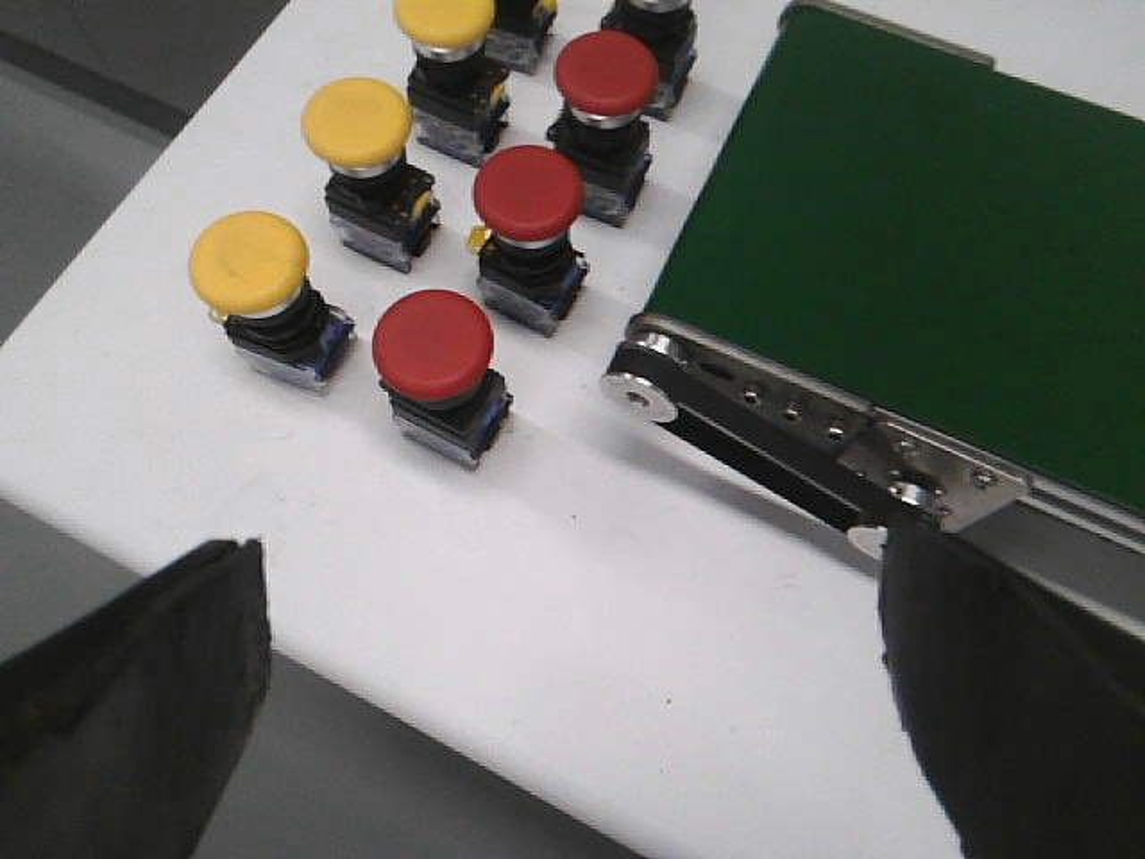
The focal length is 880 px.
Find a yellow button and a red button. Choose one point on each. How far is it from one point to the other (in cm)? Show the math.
Yellow button: at (253, 255), depth ≈ 28.4 cm
Red button: at (435, 335), depth ≈ 27.3 cm
Difference in the image plane ≈ 6.6 cm
Depth difference = 28.4 - 27.3 = 1.1 cm
Total distance = sqrt(difference in the image plane^2 + depth difference^2) = sqrt(6.6^2 + 1.1^2) = 6.7 cm
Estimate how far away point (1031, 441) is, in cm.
26.7
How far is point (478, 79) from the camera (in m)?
0.359
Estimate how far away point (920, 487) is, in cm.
29.3
